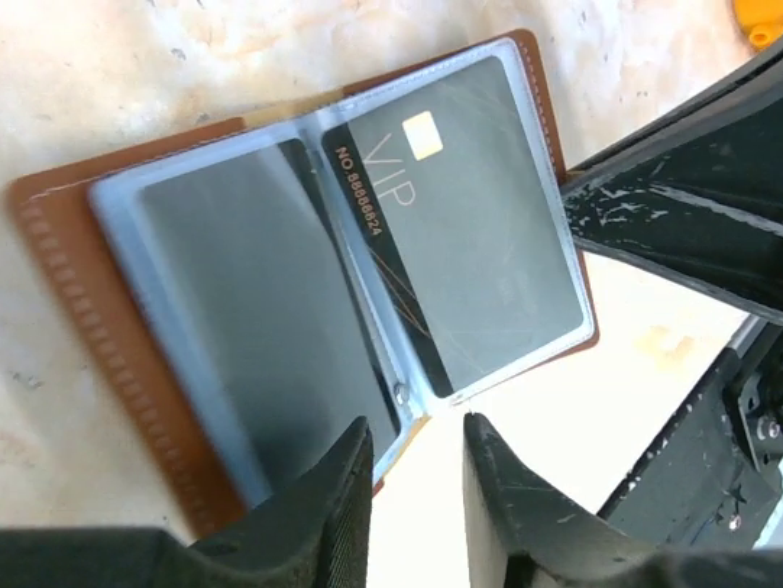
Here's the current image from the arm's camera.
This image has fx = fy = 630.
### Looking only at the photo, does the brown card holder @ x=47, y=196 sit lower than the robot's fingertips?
No.

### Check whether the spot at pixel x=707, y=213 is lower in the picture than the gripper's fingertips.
No.

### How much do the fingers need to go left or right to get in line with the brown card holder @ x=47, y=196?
Close to 7.7 cm left.

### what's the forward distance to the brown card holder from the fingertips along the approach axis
Approx. 2.5 cm.

